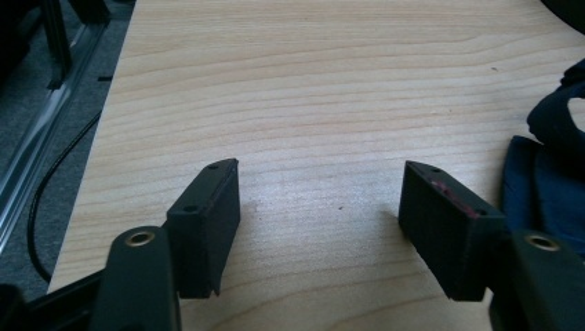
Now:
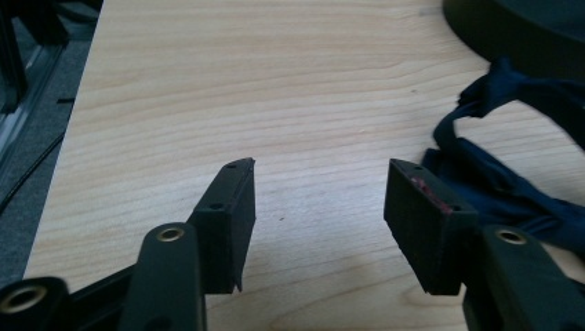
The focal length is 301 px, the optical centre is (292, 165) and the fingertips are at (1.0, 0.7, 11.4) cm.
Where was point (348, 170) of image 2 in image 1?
[417, 156]
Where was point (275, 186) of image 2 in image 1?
[332, 170]
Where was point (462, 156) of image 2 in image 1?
[565, 147]
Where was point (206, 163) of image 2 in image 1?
[254, 140]
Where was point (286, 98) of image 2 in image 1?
[344, 72]
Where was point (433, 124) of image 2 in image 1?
[521, 108]
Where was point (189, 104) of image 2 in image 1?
[237, 74]
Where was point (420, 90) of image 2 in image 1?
[502, 68]
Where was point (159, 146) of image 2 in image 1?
[203, 119]
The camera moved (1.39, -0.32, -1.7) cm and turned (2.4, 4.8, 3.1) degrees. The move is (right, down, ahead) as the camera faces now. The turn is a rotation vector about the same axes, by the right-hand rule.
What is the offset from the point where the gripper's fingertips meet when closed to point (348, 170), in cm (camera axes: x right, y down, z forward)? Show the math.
In image 1: (417, 156)
Lens distortion: small
Without the rotation = (417, 156) rotated by (-2.4, -4.8, -3.1) degrees = (388, 163)
Parallax in x = 388 - 348 = 40 px
Pixels from centre = 388 - 292 = 96 px
Depth = (focal length * move right - pixels from centre * move ahead) / parallax = (301 * 1.39 - 96 * (-1.7)) / 40 = (418.39 - (-163.2)) / 40 = 581.59 / 40 = 14.5 cm
Right of the camera = (x - centre x) * depth / focal length = (348 - 292) * 14.5 / 301 = 2.7 cm
Down from the camera = (y - centre y) * depth / focal length = (170 - 165) * 14.5 / 301 = 0.2 cm
Offset = (right, down, depth) - fingertips = (2.7, 0.2, 14.5) - (1.0, 0.7, 11.4) = (1.7, -0.5, 3.1) cm
Would the fingertips close on that exact spot? no
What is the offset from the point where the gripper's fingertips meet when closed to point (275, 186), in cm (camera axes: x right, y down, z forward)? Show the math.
In image 1: (332, 170)
Lens distortion: small
Without the rotation = (332, 170) rotated by (-2.4, -4.8, -3.1) degrees = (307, 181)
Parallax in x = 307 - 275 = 32 px
Pixels from centre = 307 - 292 = 15 px
Depth = (focal length * move right - pixels from centre * move ahead) / parallax = (301 * 1.39 - 15 * (-1.7)) / 32 = (418.39 - (-25.5)) / 32 = 443.89 / 32 = 13.9 cm
Right of the camera = (x - centre x) * depth / focal length = (275 - 292) * 13.9 / 301 = -0.8 cm
Down from the camera = (y - centre y) * depth / focal length = (186 - 165) * 13.9 / 301 = 1.0 cm
Offset = (right, down, depth) - fingertips = (-0.8, 1.0, 13.9) - (1.0, 0.7, 11.4) = (-1.8, 0.3, 2.5) cm
Would the fingertips close on that exact spot? no
